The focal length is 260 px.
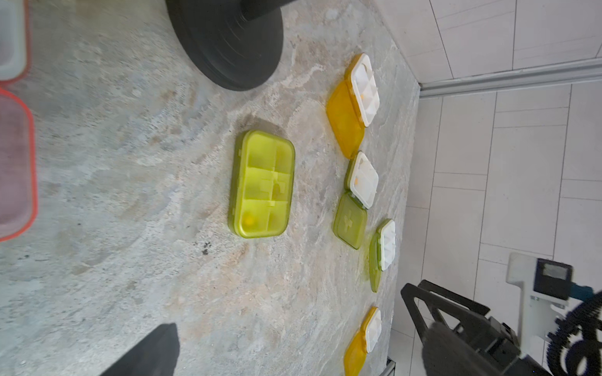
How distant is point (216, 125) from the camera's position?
22.1cm

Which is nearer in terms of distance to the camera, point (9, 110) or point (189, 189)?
point (9, 110)

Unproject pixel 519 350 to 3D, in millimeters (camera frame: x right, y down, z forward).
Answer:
(205, 142, 243)

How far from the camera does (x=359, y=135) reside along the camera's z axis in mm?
400

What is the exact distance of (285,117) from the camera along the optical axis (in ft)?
0.939

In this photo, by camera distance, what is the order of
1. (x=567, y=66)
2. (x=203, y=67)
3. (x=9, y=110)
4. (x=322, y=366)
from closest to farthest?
(x=9, y=110) → (x=203, y=67) → (x=322, y=366) → (x=567, y=66)

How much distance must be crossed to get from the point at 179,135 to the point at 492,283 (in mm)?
697

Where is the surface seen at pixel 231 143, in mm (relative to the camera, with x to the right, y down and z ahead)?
(-64, -37, 235)

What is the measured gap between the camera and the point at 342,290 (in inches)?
17.00

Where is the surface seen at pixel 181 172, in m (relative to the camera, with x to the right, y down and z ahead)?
(-0.093, -0.011, 0.201)

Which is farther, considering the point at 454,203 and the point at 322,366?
the point at 454,203

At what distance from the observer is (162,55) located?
18.3 cm

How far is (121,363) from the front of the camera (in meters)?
0.070

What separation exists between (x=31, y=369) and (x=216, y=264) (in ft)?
0.398

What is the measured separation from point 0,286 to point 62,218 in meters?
0.039

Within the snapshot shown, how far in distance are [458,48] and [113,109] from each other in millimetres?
619

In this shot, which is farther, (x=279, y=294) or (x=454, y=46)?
(x=454, y=46)

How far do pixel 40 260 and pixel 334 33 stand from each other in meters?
0.360

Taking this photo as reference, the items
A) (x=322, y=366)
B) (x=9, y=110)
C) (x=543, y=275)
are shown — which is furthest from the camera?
(x=322, y=366)

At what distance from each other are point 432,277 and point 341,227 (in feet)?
1.384

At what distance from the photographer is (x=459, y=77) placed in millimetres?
625

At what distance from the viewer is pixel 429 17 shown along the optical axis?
468 millimetres

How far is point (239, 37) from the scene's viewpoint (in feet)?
0.689
